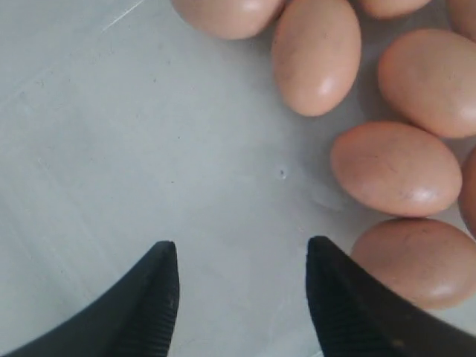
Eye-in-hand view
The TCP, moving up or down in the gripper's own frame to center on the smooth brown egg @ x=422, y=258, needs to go 0.021 m down.
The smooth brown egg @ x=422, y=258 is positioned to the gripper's right.
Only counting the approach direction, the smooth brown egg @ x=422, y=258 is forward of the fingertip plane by 0.035 m.
